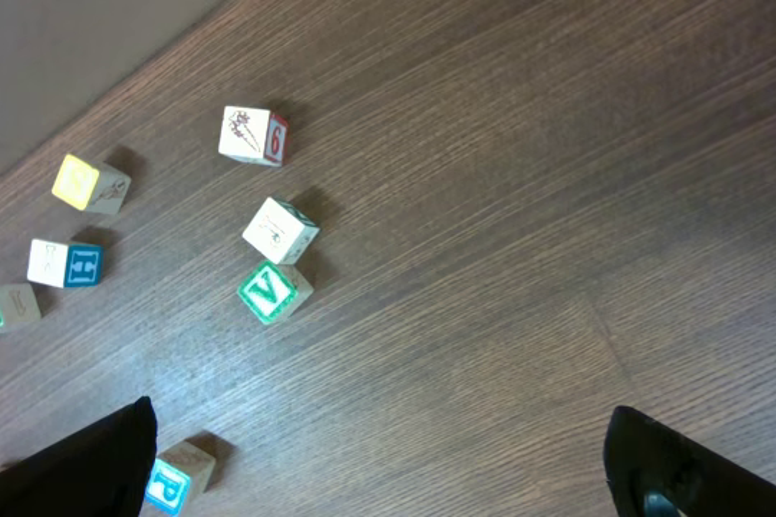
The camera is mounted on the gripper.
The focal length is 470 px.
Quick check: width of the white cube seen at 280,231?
~0.036 metres.
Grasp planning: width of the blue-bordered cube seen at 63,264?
~0.029 metres.
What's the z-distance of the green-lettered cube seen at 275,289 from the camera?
~0.279 metres.
